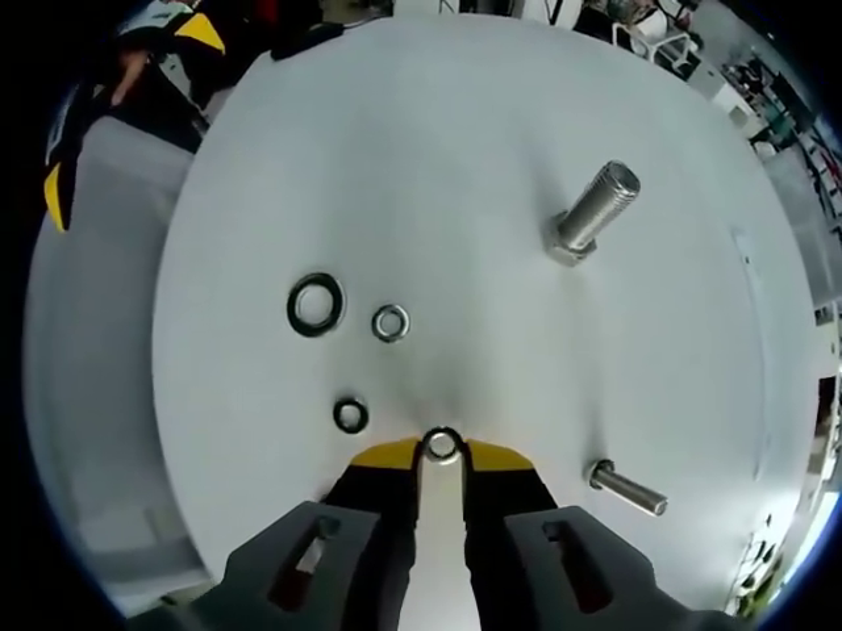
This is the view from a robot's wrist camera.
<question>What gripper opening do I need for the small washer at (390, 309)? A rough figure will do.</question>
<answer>2 centimeters.</answer>
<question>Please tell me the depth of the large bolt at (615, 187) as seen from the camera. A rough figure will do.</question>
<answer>8 centimeters.</answer>
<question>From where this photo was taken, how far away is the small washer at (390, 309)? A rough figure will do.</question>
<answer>14 centimeters.</answer>
